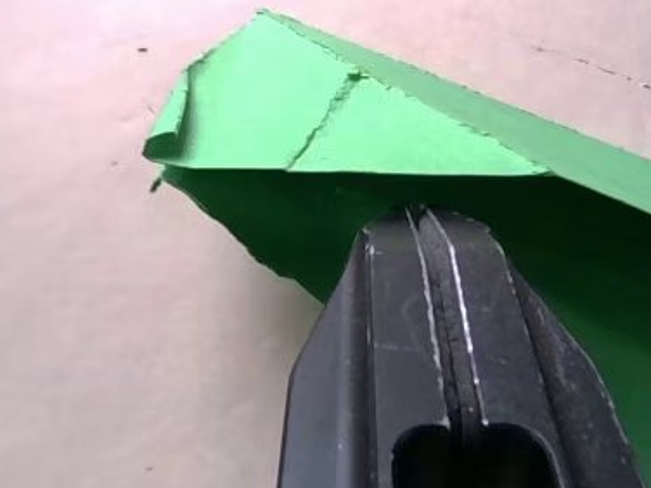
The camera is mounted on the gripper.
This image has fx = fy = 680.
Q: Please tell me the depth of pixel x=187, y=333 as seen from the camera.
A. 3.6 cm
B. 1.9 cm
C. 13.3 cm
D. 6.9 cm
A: C
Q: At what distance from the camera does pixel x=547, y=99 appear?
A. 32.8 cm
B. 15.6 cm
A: B
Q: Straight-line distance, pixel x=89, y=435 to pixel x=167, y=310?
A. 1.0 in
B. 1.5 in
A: A
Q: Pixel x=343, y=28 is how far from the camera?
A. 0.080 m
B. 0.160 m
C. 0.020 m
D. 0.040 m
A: B
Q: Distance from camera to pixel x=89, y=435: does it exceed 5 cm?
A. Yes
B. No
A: A
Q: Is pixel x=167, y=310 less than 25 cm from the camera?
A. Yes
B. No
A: A
